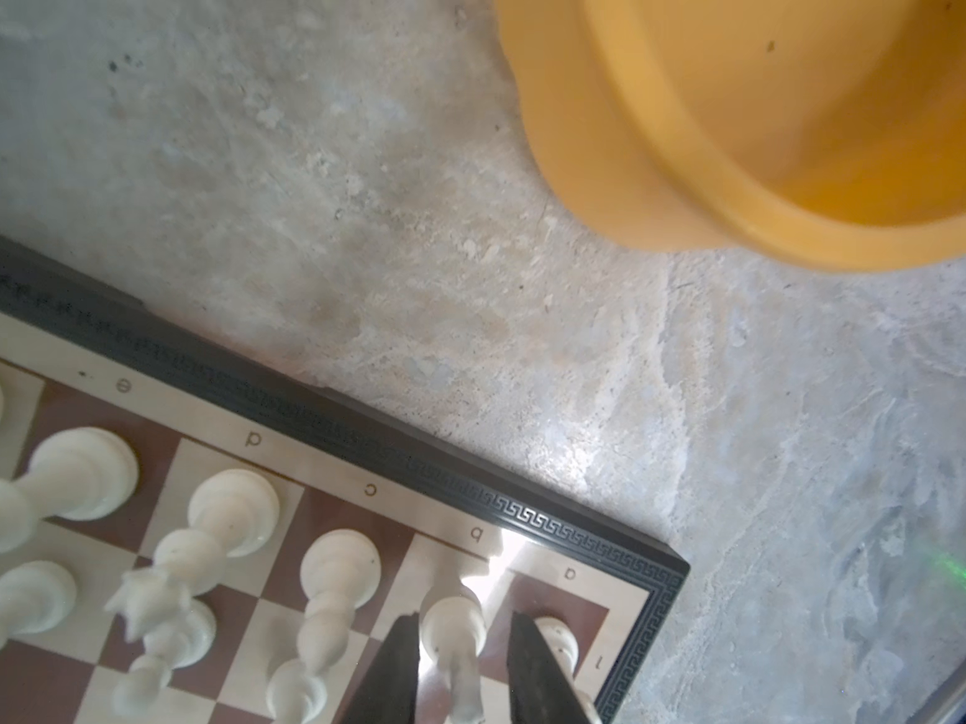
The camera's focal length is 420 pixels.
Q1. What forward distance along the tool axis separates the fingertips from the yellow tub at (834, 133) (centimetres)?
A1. Approx. 7.8 centimetres.

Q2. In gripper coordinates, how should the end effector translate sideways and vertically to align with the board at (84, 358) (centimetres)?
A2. To center the board at (84, 358) on the tool axis, the gripper moves 8.7 centimetres to the left and 5.2 centimetres up.

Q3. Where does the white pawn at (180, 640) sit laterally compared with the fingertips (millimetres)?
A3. Looks like 68 millimetres to the left.

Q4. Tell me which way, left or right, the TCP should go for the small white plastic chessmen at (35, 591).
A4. For the small white plastic chessmen at (35, 591), it's left.

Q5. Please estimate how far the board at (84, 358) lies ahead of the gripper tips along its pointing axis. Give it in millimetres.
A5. 30 millimetres.

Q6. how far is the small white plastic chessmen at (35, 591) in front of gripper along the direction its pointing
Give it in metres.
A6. 0.008 metres along the approach axis.

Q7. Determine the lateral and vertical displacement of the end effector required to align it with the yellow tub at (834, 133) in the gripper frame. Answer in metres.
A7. To center the yellow tub at (834, 133) on the tool axis, the gripper moves 0.110 metres to the right and 0.098 metres up.

